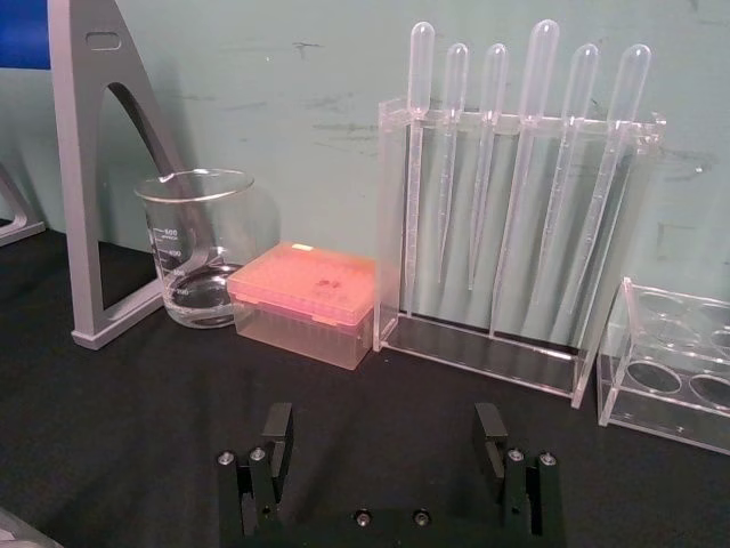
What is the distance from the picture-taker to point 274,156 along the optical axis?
0.41 m

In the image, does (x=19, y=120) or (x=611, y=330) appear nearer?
(x=611, y=330)

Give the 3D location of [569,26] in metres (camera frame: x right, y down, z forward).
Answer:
(0.129, -0.154, 0.277)

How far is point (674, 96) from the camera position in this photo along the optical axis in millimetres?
271

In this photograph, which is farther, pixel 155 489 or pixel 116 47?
pixel 116 47

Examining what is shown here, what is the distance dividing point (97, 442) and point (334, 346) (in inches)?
6.50

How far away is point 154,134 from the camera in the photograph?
38.1 centimetres

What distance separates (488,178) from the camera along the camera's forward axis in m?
0.33

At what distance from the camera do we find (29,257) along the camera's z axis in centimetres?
51.1

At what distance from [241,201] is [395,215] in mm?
123

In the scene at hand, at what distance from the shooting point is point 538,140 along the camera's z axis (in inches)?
12.06

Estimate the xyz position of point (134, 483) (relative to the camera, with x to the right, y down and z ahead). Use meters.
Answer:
(-0.130, 0.119, 0.253)

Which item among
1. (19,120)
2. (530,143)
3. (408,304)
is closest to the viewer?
(530,143)

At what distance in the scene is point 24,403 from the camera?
0.31 meters

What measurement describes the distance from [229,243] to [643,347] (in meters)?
0.31

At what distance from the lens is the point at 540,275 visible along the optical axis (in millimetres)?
344

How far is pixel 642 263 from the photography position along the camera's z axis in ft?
1.05

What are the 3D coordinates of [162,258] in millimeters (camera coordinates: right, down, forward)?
(-162, -13, 363)

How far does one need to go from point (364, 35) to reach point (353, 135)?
7.3 centimetres

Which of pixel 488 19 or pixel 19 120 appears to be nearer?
pixel 488 19

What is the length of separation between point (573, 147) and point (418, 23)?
13.7cm

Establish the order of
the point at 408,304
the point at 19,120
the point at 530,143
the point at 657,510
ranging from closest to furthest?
the point at 657,510 < the point at 530,143 < the point at 408,304 < the point at 19,120

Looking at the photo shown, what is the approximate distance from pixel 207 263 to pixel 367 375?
15.8 centimetres
